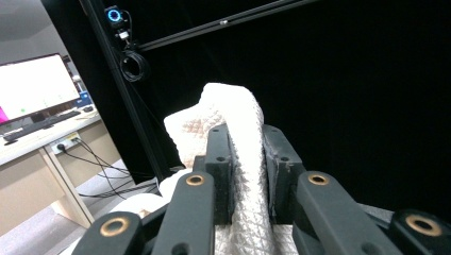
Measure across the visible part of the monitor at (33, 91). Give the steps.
Real span ≈ 33.8 cm
Opposite edges: (23, 61), (40, 110)
Span in the image = sqrt((40 - 23)^2 + (110 - 61)^2) = 52 px
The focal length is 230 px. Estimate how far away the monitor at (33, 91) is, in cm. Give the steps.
Distance = focal length * real span / span in the image = 230 * 33.8 / 52 = 149.5 cm
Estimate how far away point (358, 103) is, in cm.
89.4
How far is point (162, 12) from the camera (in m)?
1.105
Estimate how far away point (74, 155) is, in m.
1.494
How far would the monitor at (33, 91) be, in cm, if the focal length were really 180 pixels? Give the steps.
Distance = focal length * real span / span in the image = 180 * 33.8 / 52 = 117.0 cm
